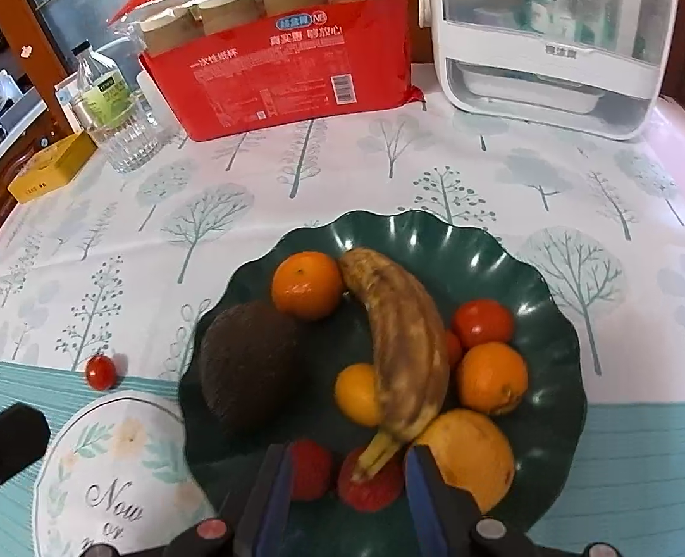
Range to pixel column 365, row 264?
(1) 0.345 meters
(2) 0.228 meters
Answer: 2
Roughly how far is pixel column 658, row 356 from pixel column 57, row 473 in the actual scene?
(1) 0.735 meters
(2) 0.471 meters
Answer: 2
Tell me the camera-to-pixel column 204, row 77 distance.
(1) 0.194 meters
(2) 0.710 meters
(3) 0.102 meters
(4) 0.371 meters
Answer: 4
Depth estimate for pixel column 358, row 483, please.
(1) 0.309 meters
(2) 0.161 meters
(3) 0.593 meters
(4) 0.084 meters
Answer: 2
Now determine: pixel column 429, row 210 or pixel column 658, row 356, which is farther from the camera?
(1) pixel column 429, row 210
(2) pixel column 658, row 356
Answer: 1
